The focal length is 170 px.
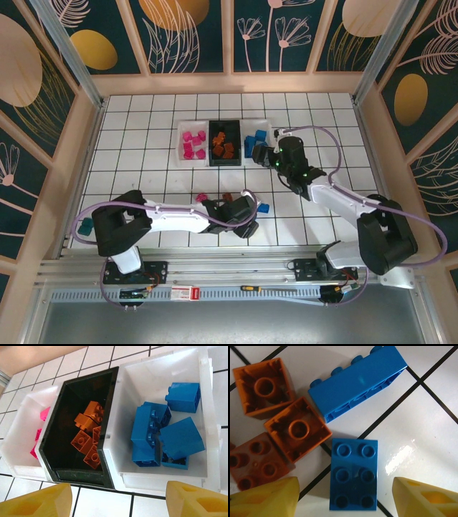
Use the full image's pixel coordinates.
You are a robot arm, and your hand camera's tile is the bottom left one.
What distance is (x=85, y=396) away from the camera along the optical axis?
0.33 m

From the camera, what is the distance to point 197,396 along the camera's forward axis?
23.3cm

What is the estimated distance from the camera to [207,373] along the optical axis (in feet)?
0.59

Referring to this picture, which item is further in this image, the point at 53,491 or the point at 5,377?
the point at 5,377

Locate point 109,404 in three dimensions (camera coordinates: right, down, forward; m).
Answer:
(-0.007, -0.038, 0.231)

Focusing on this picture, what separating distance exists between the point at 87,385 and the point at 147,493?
20.7 cm

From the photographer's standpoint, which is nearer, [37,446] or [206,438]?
[206,438]

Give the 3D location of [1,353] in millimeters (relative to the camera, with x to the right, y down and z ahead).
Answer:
(-413, -288, 598)

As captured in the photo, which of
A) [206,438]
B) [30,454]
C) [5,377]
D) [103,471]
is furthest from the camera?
[5,377]

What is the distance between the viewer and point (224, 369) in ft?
0.84

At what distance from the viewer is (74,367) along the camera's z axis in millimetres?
477

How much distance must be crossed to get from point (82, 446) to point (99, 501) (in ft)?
0.33

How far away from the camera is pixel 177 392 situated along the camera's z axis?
9.38 inches

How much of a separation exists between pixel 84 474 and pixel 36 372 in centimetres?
49.9

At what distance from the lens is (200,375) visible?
18.5 centimetres

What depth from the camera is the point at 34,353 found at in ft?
1.88

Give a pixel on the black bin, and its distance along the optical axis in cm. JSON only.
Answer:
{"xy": [64, 453], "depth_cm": 29.2}

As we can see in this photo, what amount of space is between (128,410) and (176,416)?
0.08 meters
